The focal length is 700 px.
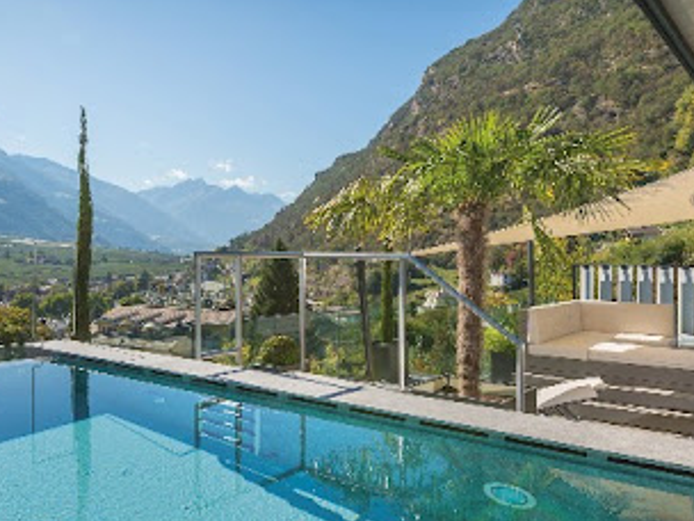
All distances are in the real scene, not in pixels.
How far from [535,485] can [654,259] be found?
16551 millimetres

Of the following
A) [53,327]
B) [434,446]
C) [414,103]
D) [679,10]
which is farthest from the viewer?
[414,103]

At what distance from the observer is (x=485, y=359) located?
10595 millimetres

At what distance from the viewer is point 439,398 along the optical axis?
17.7 feet

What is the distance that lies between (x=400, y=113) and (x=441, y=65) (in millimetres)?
4125

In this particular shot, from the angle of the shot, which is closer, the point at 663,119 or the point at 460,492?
the point at 460,492

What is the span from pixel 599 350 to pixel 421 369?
1914mm

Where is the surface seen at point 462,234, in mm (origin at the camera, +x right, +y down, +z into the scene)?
(1194, -276, 7735)

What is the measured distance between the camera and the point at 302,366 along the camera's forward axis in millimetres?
6624

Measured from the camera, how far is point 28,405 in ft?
19.7

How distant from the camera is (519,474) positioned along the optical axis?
425 cm

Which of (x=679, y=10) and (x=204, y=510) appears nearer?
(x=679, y=10)

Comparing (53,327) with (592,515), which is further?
(53,327)

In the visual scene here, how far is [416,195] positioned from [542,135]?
4.90ft

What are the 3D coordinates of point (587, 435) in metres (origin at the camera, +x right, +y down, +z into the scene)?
(1.41, 1.05, 4.41)

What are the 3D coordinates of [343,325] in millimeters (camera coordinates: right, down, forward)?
(-71, 716, 7700)

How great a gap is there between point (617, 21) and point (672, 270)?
2373cm

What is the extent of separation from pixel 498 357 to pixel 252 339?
3.77 metres

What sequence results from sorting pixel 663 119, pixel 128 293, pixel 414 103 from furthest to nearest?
pixel 414 103 → pixel 663 119 → pixel 128 293

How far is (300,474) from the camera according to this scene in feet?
14.6

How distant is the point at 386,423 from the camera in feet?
16.5

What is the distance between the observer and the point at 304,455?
15.5ft

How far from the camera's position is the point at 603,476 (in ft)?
13.5
